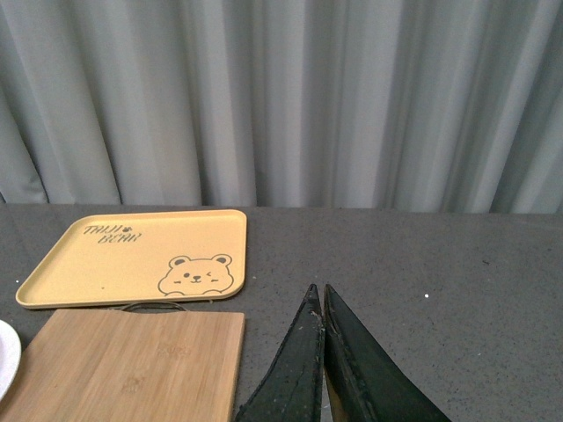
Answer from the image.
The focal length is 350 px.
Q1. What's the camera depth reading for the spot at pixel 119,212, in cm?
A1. 68.5cm

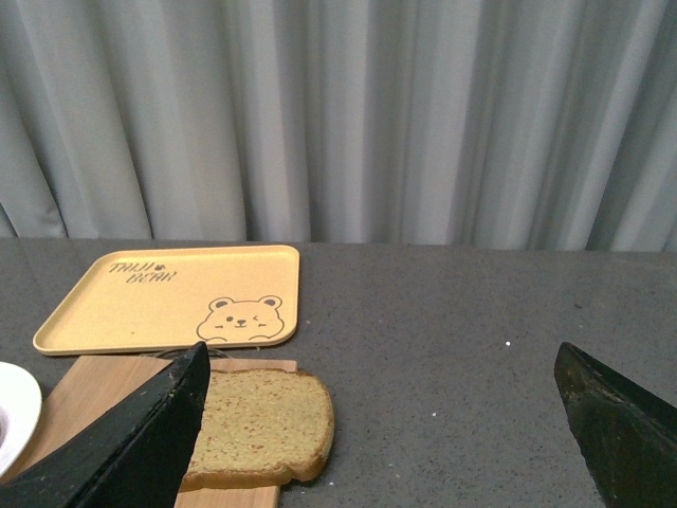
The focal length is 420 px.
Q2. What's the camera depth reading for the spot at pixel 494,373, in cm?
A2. 45.5cm

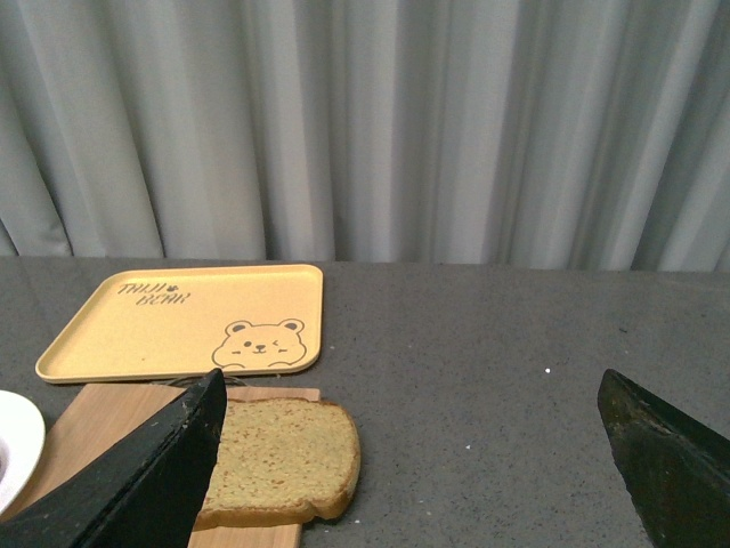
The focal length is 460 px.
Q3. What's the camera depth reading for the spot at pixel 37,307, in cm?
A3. 60.9cm

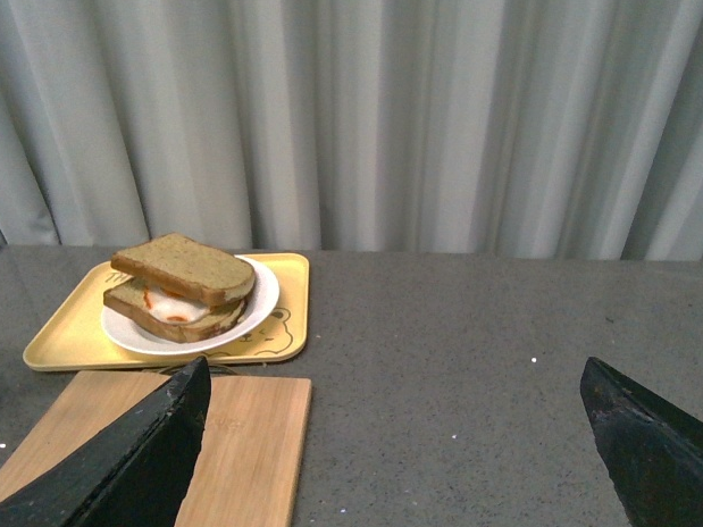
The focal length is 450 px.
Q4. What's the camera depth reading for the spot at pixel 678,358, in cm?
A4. 50.1cm

